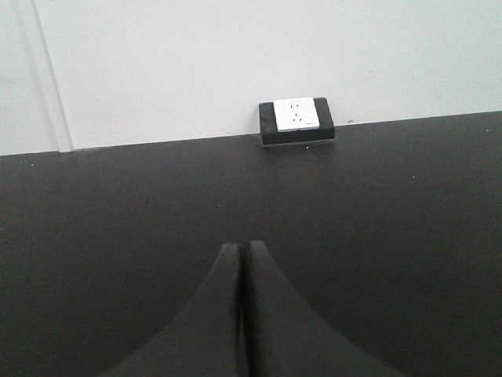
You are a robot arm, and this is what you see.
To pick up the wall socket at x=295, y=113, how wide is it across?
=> 9 centimetres
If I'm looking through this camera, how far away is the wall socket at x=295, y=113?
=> 80 centimetres
